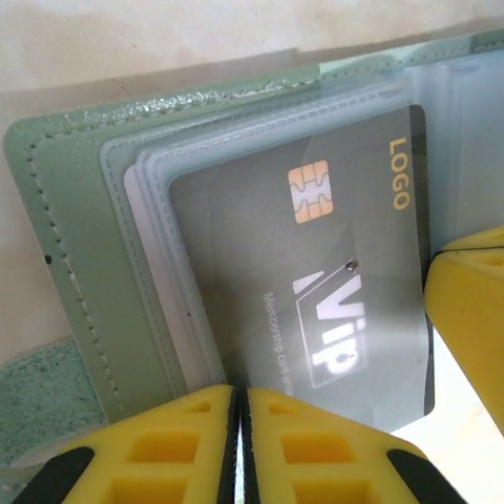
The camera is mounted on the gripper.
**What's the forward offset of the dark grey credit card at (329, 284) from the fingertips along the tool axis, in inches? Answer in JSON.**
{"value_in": 0.3}

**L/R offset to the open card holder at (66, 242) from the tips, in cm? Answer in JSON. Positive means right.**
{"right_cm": -3.0}

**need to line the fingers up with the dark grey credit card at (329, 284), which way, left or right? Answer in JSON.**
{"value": "right"}

